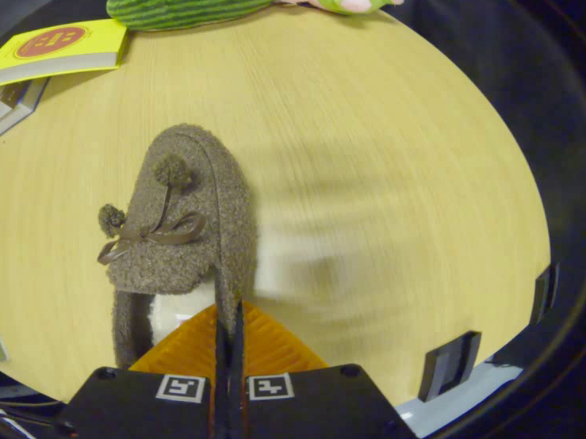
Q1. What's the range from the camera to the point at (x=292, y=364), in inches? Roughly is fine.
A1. 4

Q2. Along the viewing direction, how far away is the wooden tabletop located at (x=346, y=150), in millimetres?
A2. 231

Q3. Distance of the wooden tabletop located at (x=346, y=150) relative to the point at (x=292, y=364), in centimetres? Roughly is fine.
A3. 20

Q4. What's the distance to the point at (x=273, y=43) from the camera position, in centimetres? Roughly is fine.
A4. 27

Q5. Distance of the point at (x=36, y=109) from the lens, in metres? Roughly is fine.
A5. 0.26

